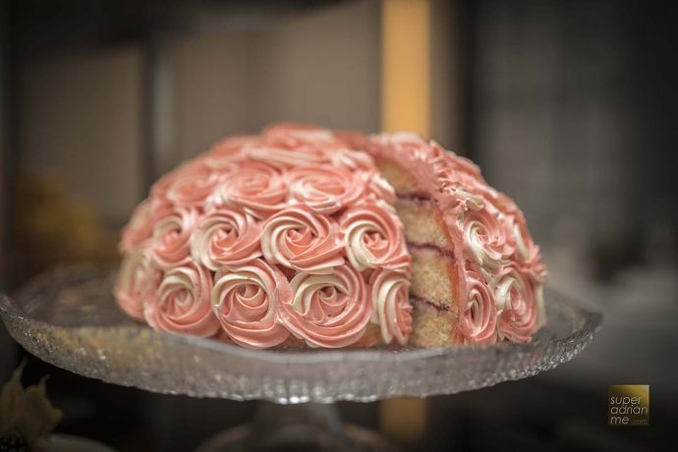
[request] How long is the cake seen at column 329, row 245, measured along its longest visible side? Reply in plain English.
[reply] Around 230 millimeters long.
